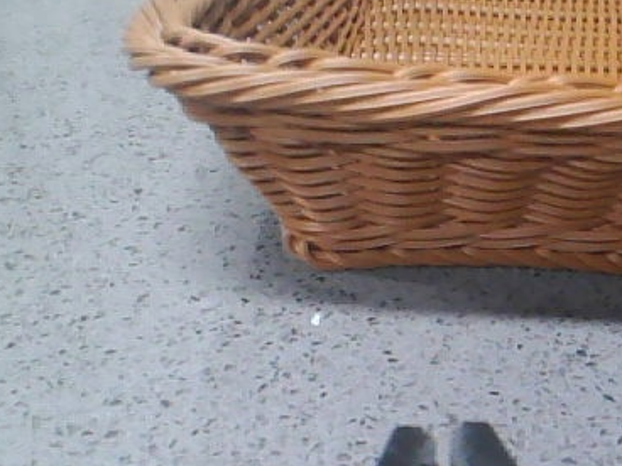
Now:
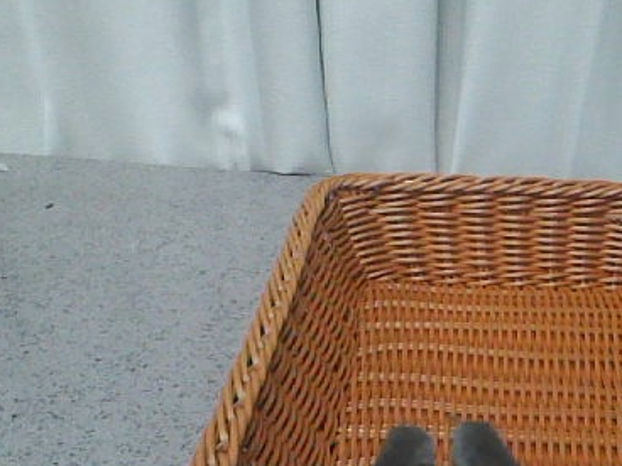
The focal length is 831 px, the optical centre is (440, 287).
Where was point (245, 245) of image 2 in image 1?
out of view
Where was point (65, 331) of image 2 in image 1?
[50, 2]
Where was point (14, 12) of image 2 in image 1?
out of view
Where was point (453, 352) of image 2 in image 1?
[476, 12]
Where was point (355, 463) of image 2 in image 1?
[372, 73]
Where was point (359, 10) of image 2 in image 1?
out of view
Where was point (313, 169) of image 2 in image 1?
out of view
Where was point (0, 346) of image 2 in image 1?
out of view
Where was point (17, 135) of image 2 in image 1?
out of view
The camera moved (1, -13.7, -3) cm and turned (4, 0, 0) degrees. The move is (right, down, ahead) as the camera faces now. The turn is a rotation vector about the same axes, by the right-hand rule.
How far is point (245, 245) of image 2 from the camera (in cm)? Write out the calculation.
Match in image 1: out of view, so can't triangulate
Depth ≈ 55.2 cm
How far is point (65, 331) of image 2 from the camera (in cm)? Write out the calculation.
Match in image 1: (50, 2)
Lens distortion: small
Without the rotation = (50, 2) rotated by (-4, 0, 0) degrees = (58, 65)
Disparity in y = 65 - 331 = -266 px
Pixels from centre = 65 - 287 = -222 px
Depth = (focal length · move down - pixels from centre · move ahead) / disparity = (831 · (-13.7) - (-222) · (-3)) / (-266) = (-11384.7 - 666) / (-266) = -12050.7 / (-266) = 45.3 cm
